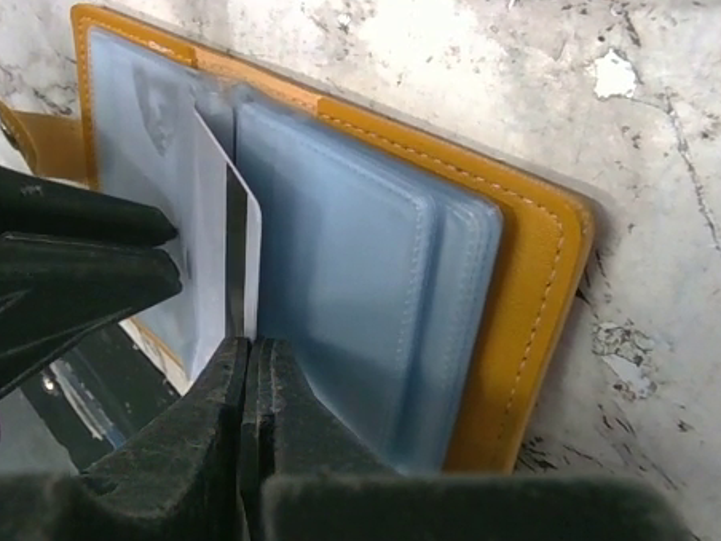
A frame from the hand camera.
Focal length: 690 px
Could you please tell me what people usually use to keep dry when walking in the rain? An umbrella or raincoat
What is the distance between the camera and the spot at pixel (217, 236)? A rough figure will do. ~161 millimeters.
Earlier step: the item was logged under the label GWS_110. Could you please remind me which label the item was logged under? GWS_110
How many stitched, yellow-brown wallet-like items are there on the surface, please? One
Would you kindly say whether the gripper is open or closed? The gripper's tips look closed, with a thin sleeve or card between them.
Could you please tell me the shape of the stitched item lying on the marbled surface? Rectangular with rounded corners
